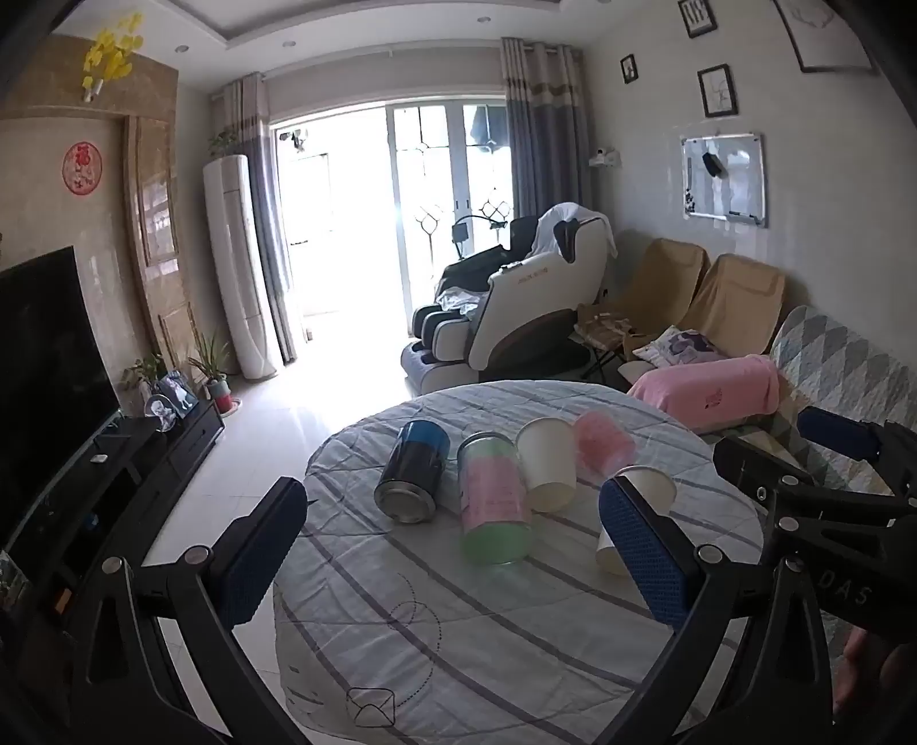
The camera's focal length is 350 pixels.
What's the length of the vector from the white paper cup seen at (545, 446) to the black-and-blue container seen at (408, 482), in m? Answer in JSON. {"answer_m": 0.146}
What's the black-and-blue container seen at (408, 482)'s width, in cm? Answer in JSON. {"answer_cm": 5.7}
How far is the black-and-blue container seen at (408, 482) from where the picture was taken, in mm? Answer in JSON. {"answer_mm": 324}
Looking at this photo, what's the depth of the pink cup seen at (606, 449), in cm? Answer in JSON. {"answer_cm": 37.1}
